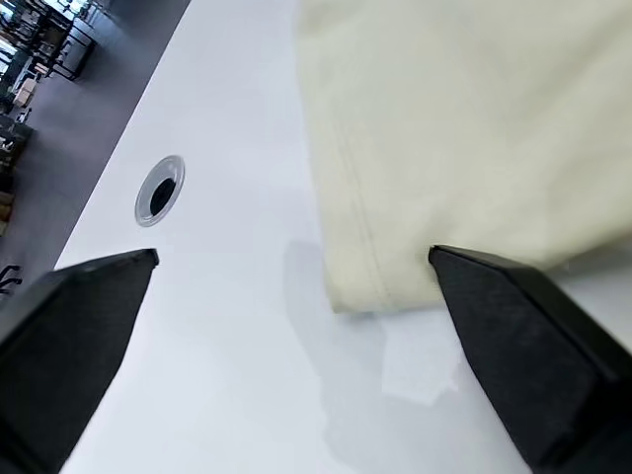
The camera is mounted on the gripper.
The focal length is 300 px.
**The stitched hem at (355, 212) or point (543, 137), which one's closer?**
Point (543, 137) sits closer.

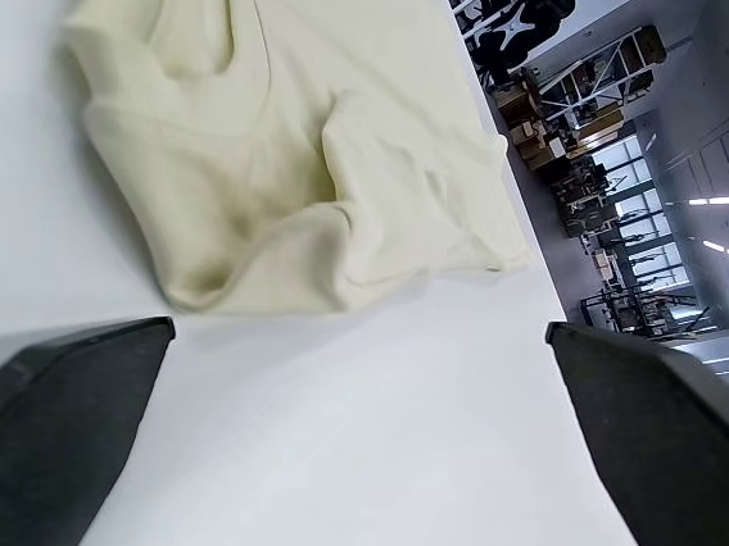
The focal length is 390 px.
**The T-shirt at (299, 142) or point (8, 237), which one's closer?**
Point (8, 237) sits closer.

